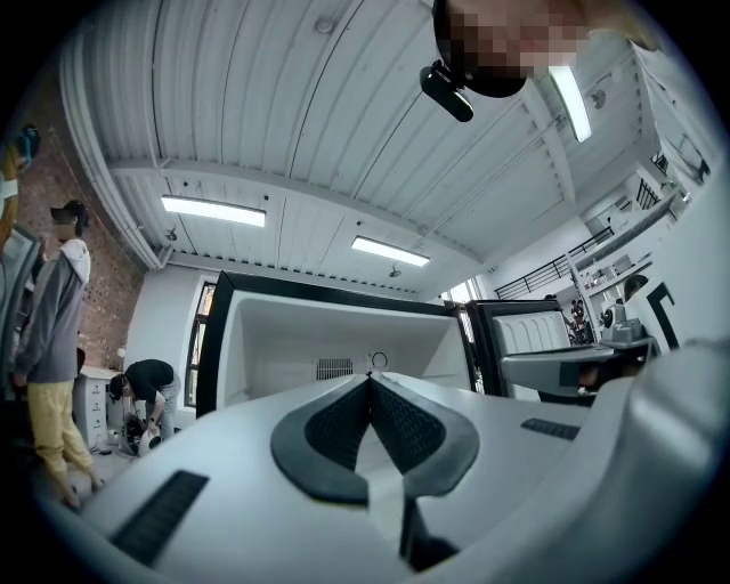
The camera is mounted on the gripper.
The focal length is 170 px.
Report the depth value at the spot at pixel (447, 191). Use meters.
About 1.768 m

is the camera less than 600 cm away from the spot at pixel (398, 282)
Yes

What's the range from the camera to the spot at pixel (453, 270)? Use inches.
About 138.7 in

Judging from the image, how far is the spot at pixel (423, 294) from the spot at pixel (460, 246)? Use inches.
About 77.0 in

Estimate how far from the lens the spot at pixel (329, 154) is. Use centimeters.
About 133.5 cm

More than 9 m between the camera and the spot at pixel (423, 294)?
No

